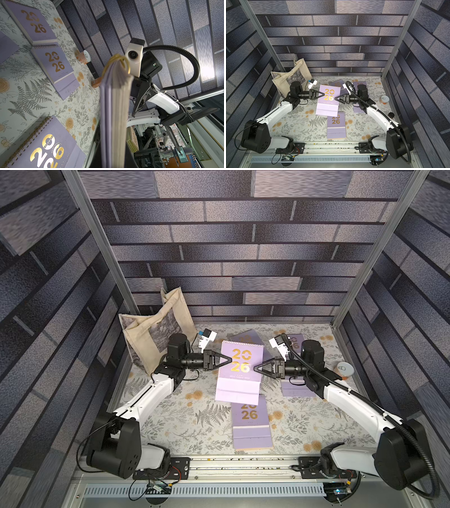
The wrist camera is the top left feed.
(1) Does the gap between the lens and the spot at (165, 61) exceed 100 cm? Yes or no?
Solution: no
(2) For this image, determine the depth of the spot at (96, 76). Measure in cm.
Solution: 79.7 cm
(3) Find the depth of the spot at (51, 72). Measure in cm.
Solution: 37.1 cm
(4) Estimate the camera's range to the spot at (89, 117). Measure in cm.
Solution: 51.4 cm
(5) Please report the distance between the lens and the spot at (90, 22). Measure in cm.
Solution: 65.4 cm
